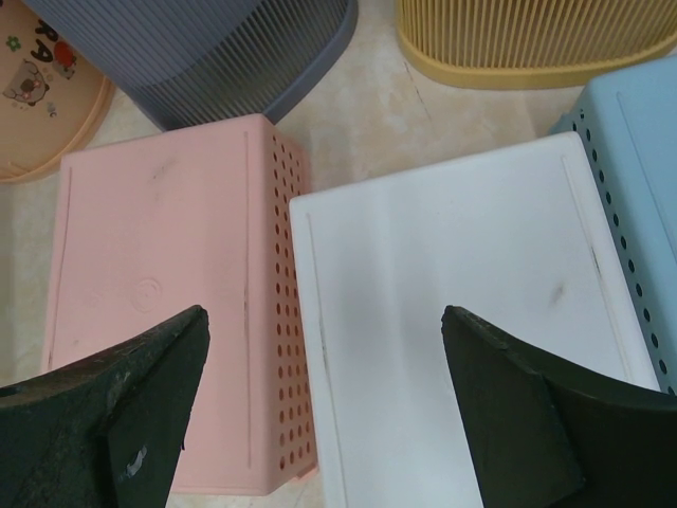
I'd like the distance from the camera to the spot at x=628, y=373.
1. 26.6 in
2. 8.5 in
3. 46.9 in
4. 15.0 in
2
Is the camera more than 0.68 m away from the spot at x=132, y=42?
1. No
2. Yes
1
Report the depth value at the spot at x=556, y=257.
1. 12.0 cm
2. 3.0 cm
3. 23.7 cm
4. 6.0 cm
3
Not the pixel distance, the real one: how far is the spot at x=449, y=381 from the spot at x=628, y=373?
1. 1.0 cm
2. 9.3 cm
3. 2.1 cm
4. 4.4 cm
2
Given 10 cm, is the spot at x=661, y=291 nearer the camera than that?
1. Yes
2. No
2
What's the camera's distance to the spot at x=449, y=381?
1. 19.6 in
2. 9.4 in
2
